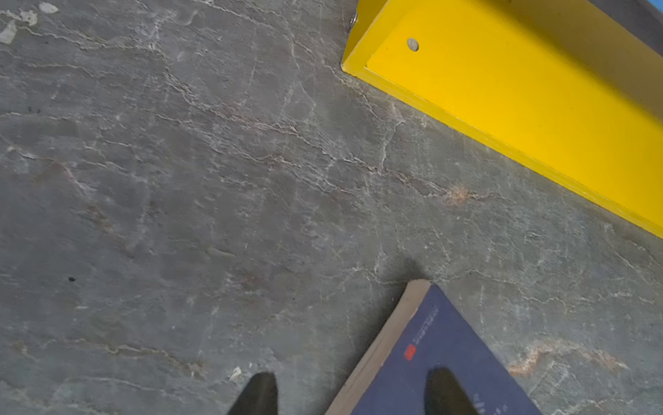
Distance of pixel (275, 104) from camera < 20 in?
yes
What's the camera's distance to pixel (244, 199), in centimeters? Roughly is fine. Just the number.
21
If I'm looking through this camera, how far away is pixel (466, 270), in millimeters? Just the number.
253
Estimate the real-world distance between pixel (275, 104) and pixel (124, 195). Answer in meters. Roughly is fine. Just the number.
0.09
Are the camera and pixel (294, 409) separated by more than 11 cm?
yes
